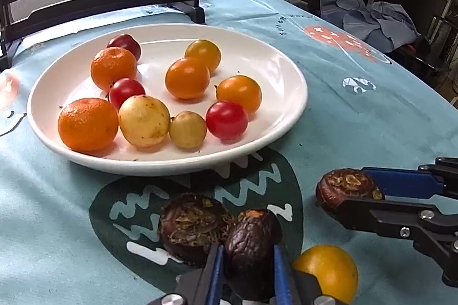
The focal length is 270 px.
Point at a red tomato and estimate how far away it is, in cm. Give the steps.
Position in the image: (226, 118)
Edges: (211, 105), (241, 134)
Span in the image = √((241 - 211)² + (134 - 105)²) = 42 px
Actual span ≈ 3.1 cm
Distance = focal length × actual span / span in the image = 270 × 3.1 / 42 = 19.9 cm
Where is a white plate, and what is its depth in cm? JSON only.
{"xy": [66, 82], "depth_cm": 21.6}
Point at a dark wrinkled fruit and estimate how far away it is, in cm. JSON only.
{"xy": [194, 221], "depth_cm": 14.2}
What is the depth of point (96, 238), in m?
0.141
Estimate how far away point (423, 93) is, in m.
0.370
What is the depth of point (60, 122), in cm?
14.6
